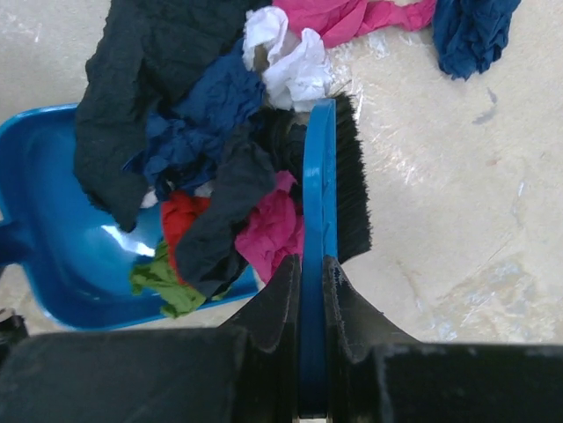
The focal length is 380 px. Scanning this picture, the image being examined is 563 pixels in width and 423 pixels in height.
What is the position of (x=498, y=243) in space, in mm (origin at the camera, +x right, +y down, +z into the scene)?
(142, 21, 237)

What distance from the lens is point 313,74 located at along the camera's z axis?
0.17 m

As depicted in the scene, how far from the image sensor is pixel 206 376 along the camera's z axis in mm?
32

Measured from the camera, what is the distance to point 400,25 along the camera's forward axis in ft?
0.64

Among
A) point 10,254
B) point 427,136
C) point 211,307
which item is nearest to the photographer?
point 10,254

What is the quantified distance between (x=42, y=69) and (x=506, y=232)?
281 mm

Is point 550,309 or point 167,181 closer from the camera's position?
point 167,181

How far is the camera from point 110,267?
22.4cm

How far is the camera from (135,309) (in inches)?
8.72

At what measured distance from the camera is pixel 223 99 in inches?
6.80

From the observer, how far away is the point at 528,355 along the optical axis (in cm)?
3.1

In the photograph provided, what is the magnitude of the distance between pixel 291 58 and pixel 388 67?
0.207 feet

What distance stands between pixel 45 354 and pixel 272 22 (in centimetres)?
16.4

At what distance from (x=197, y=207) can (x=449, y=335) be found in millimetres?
196

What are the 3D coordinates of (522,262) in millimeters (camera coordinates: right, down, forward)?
(161, 34, 241)

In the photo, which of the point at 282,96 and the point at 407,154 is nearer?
the point at 282,96

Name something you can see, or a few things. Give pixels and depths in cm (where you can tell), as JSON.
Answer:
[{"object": "pink scrap", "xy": [350, 18], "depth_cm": 17.7}, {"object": "dark blue scrap", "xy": [469, 32], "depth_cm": 18.2}, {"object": "small blue hand brush", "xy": [320, 177]}, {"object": "paper scraps", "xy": [200, 177], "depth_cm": 18.6}]

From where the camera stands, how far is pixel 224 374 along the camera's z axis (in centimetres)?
3.2
